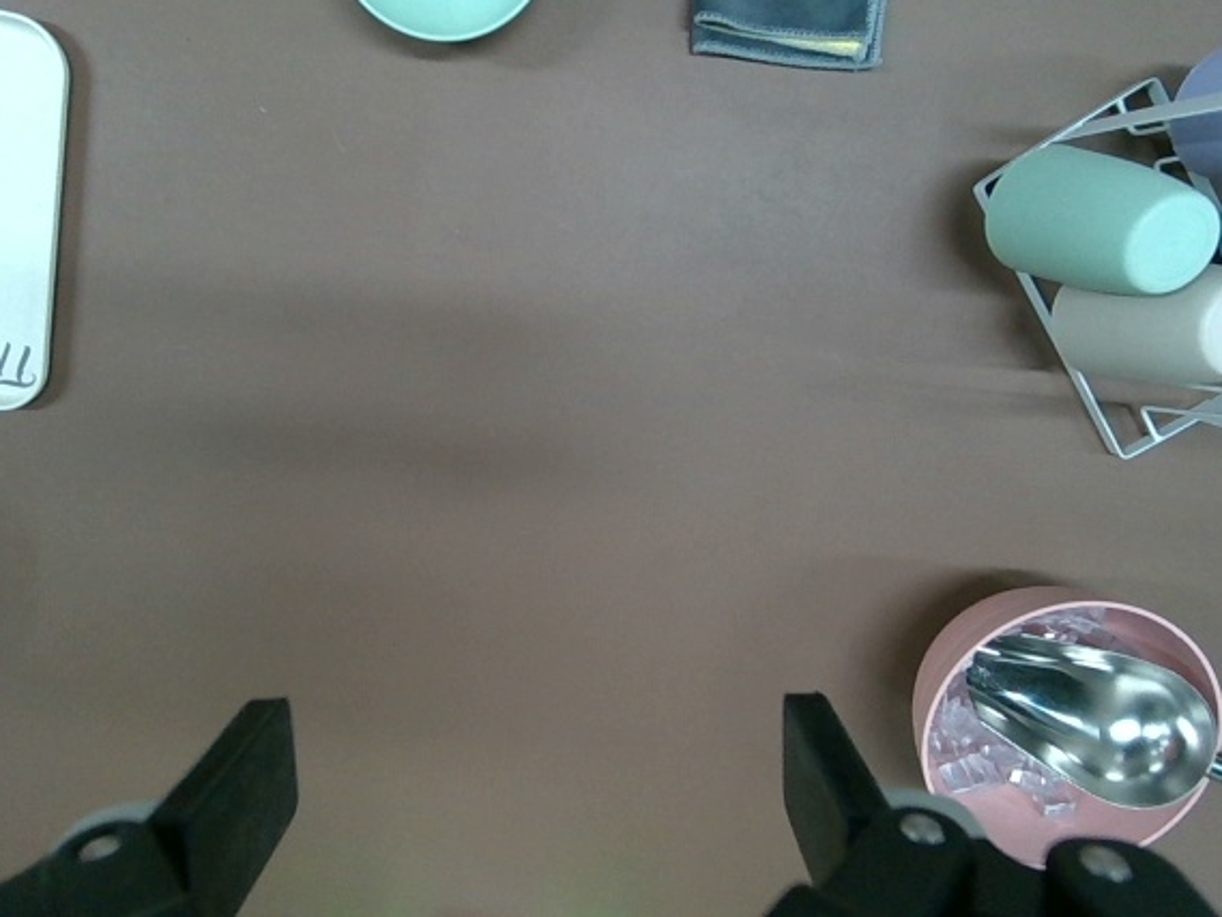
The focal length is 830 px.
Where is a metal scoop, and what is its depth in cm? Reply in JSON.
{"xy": [1109, 718], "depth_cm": 54.2}
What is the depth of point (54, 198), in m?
0.555
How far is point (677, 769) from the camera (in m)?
0.645
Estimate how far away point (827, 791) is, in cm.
11.9
